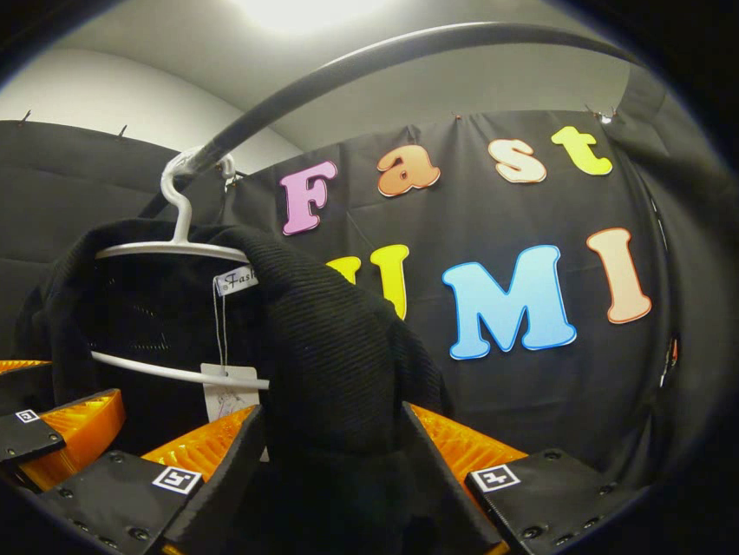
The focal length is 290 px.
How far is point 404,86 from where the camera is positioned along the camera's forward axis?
171.3 centimetres

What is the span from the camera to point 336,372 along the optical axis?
0.454 feet

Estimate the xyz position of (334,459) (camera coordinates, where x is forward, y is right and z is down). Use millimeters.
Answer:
(125, -16, 116)

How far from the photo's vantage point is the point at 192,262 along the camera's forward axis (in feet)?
0.57

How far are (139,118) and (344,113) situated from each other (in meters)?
1.74

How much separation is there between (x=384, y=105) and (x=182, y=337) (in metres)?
2.50

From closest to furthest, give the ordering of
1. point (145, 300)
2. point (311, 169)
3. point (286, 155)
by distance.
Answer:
1. point (145, 300)
2. point (311, 169)
3. point (286, 155)

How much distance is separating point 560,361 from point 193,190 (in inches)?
62.15

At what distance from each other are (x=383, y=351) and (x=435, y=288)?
0.62 m

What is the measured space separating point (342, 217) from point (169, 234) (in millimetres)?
807

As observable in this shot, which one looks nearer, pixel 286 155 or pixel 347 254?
pixel 347 254

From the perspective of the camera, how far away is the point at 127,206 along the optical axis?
0.76 metres

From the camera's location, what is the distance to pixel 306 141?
2402 millimetres

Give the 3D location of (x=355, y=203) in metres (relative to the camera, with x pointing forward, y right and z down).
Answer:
(0.953, -0.045, -0.297)

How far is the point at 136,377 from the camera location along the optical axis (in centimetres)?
13.3

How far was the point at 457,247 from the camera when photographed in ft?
2.50

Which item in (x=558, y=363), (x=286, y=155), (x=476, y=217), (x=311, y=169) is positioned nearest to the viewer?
(x=558, y=363)

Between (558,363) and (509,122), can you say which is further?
(509,122)

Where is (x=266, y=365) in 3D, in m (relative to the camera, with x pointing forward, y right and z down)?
(0.167, -0.067, 0.066)

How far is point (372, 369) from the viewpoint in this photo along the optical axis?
0.15 m

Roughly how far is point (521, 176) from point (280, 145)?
2.31 m

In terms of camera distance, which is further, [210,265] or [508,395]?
[508,395]

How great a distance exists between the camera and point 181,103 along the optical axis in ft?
4.83
